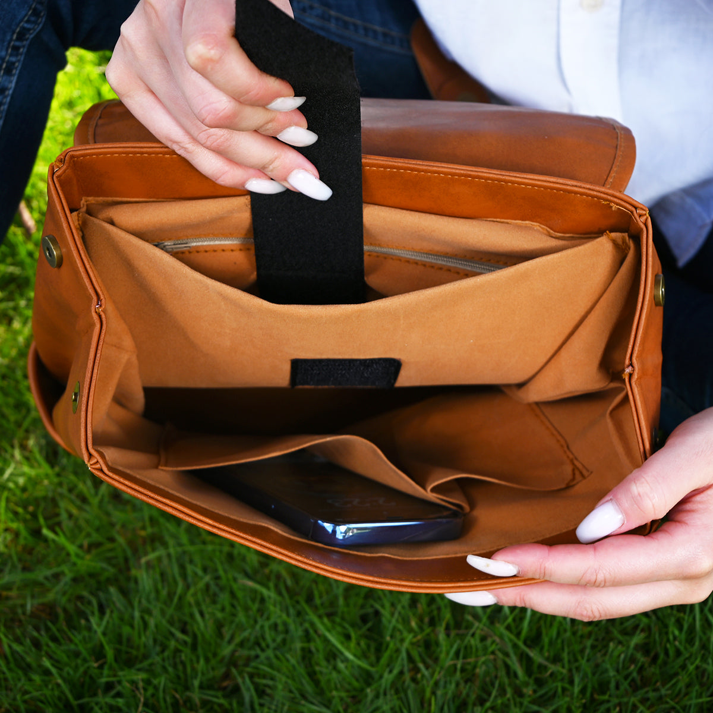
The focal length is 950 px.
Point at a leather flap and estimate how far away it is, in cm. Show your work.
Position in the image: (455, 138)
Edge pixels: (82, 116), (634, 146)
Size in the image = √((634 − 82)² + (146 − 116)²) = 553 px
Actual size ≈ 25.5 cm
Distance from the camera = focal length × actual size ÷ size in the image = 950 × 25.5 ÷ 553 = 43.8 cm
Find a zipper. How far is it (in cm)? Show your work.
Position in the image: (366, 248)
Edge pixels: (155, 242), (506, 265)
Size in the image = √((506 − 155)² + (265 − 242)²) = 352 px
Actual size ≈ 16.9 cm
Distance from the camera = focal length × actual size ÷ size in the image = 950 × 16.9 ÷ 352 = 45.6 cm
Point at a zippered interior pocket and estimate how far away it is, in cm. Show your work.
Position in the image: (385, 242)
Edge pixels: (82, 210), (578, 242)
Size in the image = √((578 − 82)² + (242 − 210)²) = 497 px
Actual size ≈ 23.4 cm
Distance from the camera = focal length × actual size ÷ size in the image = 950 × 23.4 ÷ 497 = 44.7 cm
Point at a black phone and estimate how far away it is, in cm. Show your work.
Position in the image: (332, 502)
Edge pixels: (193, 470), (458, 532)
Size in the image = √((458 − 193)² + (532 − 470)²) = 272 px
Actual size ≈ 13.5 cm
Distance from the camera = focal length × actual size ÷ size in the image = 950 × 13.5 ÷ 272 = 47.2 cm
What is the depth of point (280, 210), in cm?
43.1
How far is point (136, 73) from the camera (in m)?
0.410
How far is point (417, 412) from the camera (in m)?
0.543
